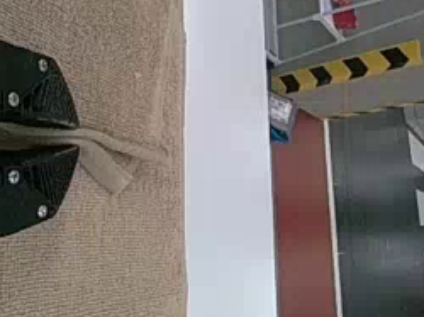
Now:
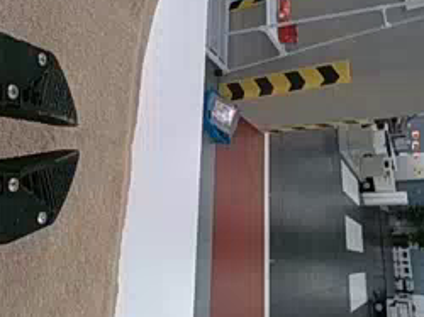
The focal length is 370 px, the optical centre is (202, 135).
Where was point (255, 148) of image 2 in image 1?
[314, 137]
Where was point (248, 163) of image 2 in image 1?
[308, 153]
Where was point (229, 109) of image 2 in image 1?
[285, 105]
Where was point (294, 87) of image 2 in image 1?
[355, 74]
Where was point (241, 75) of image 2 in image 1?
[294, 66]
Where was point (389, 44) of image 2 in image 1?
out of view
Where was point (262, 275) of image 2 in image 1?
[331, 268]
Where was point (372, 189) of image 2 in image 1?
out of view
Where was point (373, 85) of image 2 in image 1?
out of view
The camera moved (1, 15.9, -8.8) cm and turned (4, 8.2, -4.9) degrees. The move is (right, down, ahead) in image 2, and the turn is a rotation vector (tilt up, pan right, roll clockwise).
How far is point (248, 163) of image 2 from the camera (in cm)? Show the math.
Same point in image 1: (308, 153)
Lens distortion: small
Without the rotation = (308, 153) rotated by (-4, -8.2, 4.9) degrees = (250, 185)
Shift in y = 185 - 163 = 22 px
Pixels from centre = 185 - 135 = 50 px
Depth = (focal length * move down - pixels from centre * move ahead) / shift = (370 * 15.9 - 50 * (-8.8)) / 22 = (5883 - (-440)) / 22 = 6323 / 22 = 287.4 cm
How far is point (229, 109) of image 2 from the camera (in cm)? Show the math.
Same point in image 1: (285, 105)
Lens distortion: small
Without the rotation = (285, 105) rotated by (-4, -8.2, 4.9) degrees = (232, 136)
Shift in y = 136 - 109 = 27 px
Pixels from centre = 136 - 135 = 1 px
Depth = (focal length * move down - pixels from centre * move ahead) / shift = (370 * 15.9 - 1 * (-8.8)) / 27 = (5883 - (-8.8)) / 27 = 5891.8 / 27 = 218.2 cm
